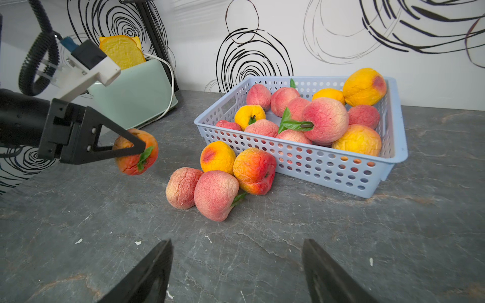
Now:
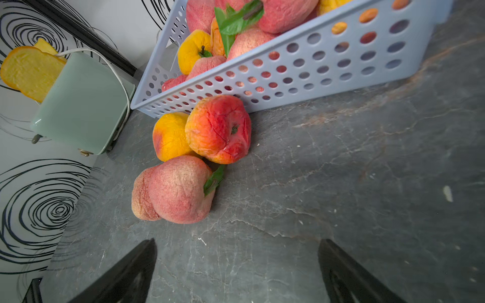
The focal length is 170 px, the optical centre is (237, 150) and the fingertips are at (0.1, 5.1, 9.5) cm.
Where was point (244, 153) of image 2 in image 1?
[264, 193]
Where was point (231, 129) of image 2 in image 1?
[265, 174]
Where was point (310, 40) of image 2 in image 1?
[329, 155]
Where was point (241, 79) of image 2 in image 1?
[283, 151]
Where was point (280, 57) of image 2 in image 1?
[312, 154]
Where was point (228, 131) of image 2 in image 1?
[264, 174]
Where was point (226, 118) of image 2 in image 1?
[267, 166]
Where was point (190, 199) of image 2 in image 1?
[228, 201]
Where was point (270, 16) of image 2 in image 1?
[315, 133]
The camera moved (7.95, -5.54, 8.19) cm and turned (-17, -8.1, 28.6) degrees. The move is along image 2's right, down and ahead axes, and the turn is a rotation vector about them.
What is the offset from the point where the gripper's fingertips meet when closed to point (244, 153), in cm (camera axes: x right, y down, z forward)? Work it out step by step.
Same point in image 1: (264, 193)
Lens distortion: small
Without the rotation = (264, 193) rotated by (17, 8.1, -28.6) degrees = (293, 120)
Parallax in x = 293 - 244 = 49 px
Pixels from centre = 293 - 237 = 56 px
Depth = (focal length * move right - pixels from centre * move ahead) / parallax = (170 * 7.95 - 56 * 8.19) / 49 = (1351.5 - 458.64) / 49 = 892.86 / 49 = 18.2 cm
Right of the camera = (x - centre x) * depth / focal length = (244 - 237) * 18.2 / 170 = 0.7 cm
Down from the camera = (y - centre y) * depth / focal length = (153 - 150) * 18.2 / 170 = 0.3 cm
From the fingertips = (right, down, depth) - fingertips = (0.7, 0.3, 18.2) - (0.1, 5.1, 9.5) = (0.6, -4.8, 8.7) cm
If I closed now, would that point be between the fingertips? no
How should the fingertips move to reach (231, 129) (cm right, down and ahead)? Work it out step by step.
Same point in image 1: (265, 174)
Lens distortion: small
Without the rotation = (265, 174) rotated by (17, 8.1, -28.6) degrees = (286, 102)
Parallax in x = 286 - 231 = 55 px
Pixels from centre = 286 - 237 = 49 px
Depth = (focal length * move right - pixels from centre * move ahead) / parallax = (170 * 7.95 - 49 * 8.19) / 55 = (1351.5 - 401.31) / 55 = 950.19 / 55 = 17.3 cm
Right of the camera = (x - centre x) * depth / focal length = (231 - 237) * 17.3 / 170 = -0.6 cm
Down from the camera = (y - centre y) * depth / focal length = (129 - 150) * 17.3 / 170 = -2.1 cm
From the fingertips = (right, down, depth) - fingertips = (-0.6, -2.1, 17.3) - (0.1, 5.1, 9.5) = (-0.7, -7.2, 7.8) cm
If I closed now, would that point be between the fingertips? no
